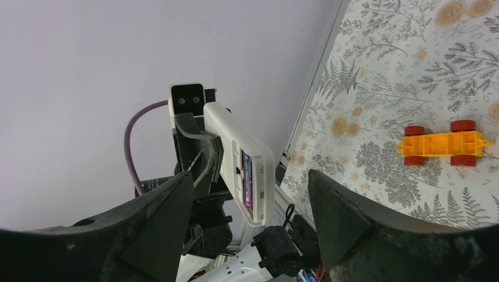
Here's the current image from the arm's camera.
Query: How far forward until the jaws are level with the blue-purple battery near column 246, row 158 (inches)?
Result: Approximately 0.3 inches
